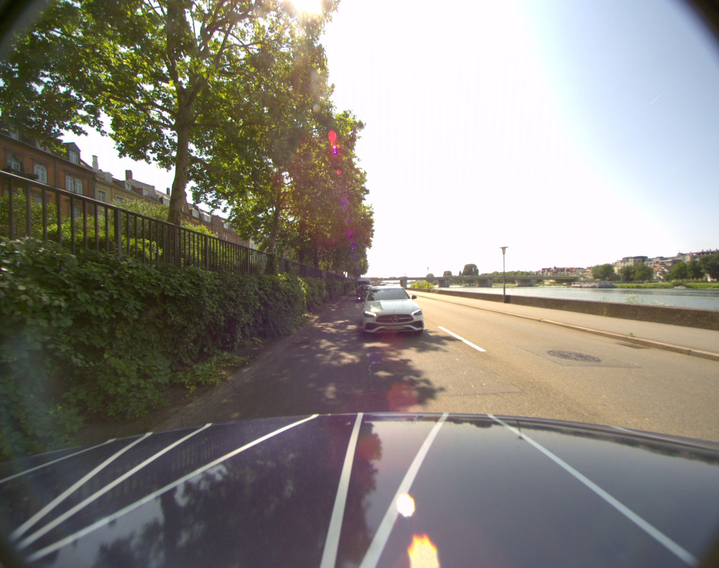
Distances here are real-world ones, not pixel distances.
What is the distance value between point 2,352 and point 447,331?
871cm

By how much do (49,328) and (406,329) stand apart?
687 cm

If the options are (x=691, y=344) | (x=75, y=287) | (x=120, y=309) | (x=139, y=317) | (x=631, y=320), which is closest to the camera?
(x=75, y=287)

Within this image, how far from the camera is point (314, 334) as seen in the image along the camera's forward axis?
344 inches

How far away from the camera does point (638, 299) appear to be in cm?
1062

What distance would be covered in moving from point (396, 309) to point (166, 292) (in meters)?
5.79

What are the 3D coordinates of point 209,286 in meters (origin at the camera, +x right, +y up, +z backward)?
(-2.87, 0.02, -4.76)

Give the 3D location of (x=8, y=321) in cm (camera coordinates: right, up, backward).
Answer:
(-279, -27, -200)

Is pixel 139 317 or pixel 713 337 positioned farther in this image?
pixel 713 337

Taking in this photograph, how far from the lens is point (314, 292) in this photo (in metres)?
13.7

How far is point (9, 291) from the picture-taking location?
2333mm

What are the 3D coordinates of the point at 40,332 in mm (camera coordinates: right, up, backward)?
(-2836, -401, -2236)

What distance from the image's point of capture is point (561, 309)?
41.7 feet

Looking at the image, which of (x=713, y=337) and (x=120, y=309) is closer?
(x=120, y=309)

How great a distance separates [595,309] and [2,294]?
15.9 metres

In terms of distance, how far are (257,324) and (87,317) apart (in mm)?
4148

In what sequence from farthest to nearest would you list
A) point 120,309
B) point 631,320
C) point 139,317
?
1. point 631,320
2. point 139,317
3. point 120,309

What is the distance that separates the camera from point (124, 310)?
3.12m

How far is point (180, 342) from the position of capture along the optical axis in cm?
424

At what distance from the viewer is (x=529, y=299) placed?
15.2m

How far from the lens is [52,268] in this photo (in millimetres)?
2587

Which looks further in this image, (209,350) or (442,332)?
(442,332)

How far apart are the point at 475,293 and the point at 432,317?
12.7 meters
